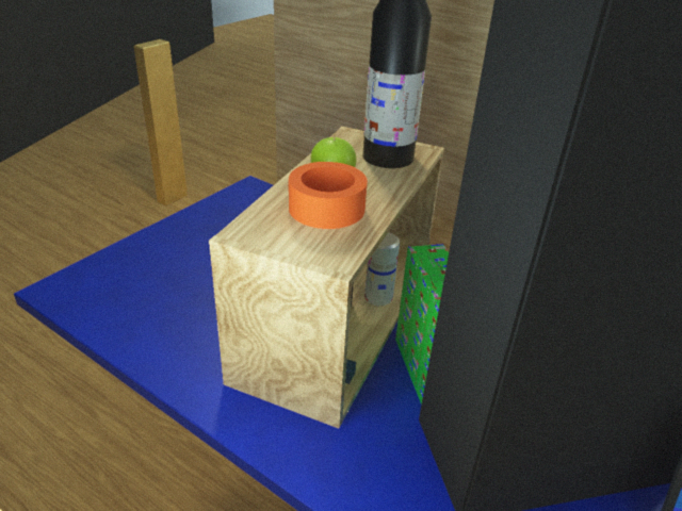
From the can at column 383, row 272, how far is point column 378, row 276? Estimated: 1.2 centimeters.
At what distance from the camera does the can at column 383, row 272 appear? Looks like 103.6 centimeters.
Please report the distance between the lens and point column 303, row 291. Point column 303, row 291 sits about 75.2 centimeters away.
What is the distance between point column 500, row 145 and point column 303, row 291, measured point to point? It comes to 31.4 centimeters.
Determine whether point column 156, row 99 is positioned at a distance of less than 400 centimeters from the camera. Yep.
Point column 500, row 145 is less than 30 centimeters from camera, true? Nope.
For this image, determine the depth of point column 302, row 142. It's about 151.4 centimeters away.
